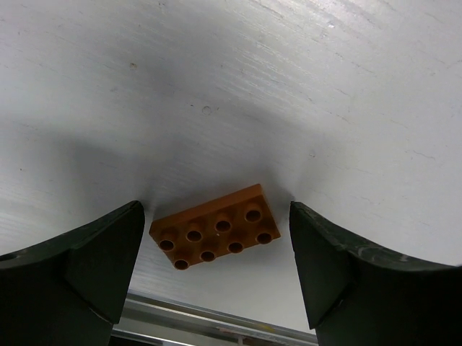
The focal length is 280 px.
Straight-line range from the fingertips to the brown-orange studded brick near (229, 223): 1.4 cm.
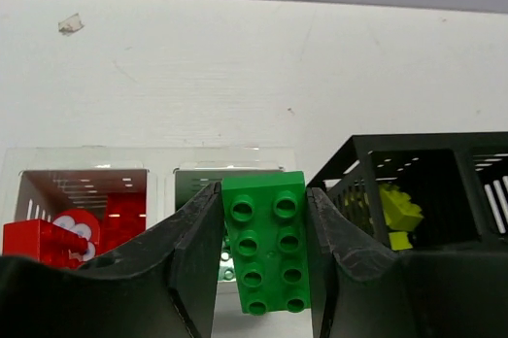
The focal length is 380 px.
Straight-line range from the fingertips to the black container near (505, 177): 31.4 cm.
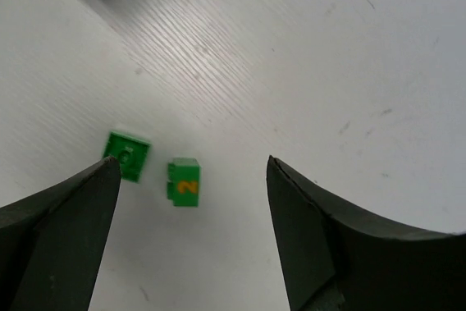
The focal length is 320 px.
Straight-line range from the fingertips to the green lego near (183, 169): 9.3 cm.
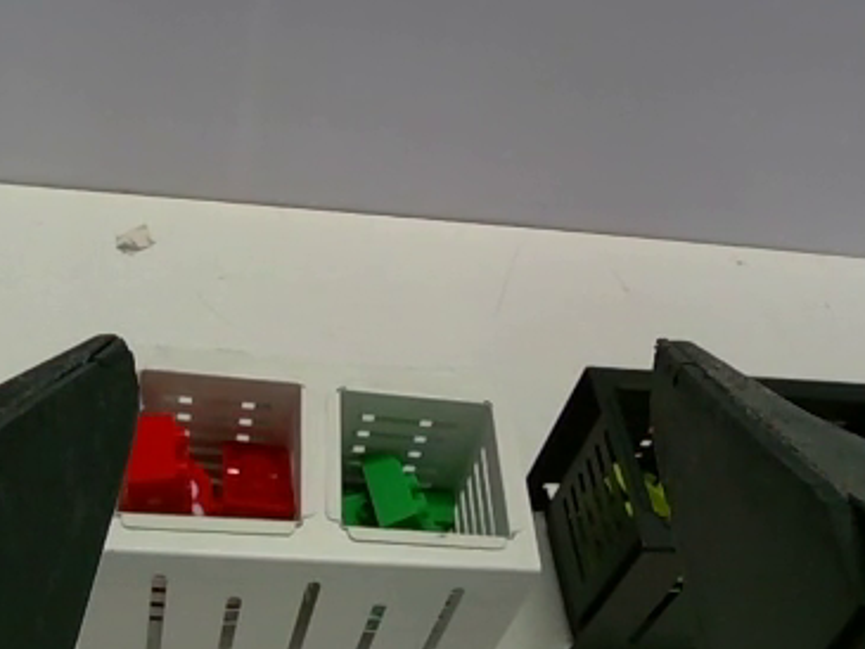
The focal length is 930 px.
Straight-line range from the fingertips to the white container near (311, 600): 27.8 cm.
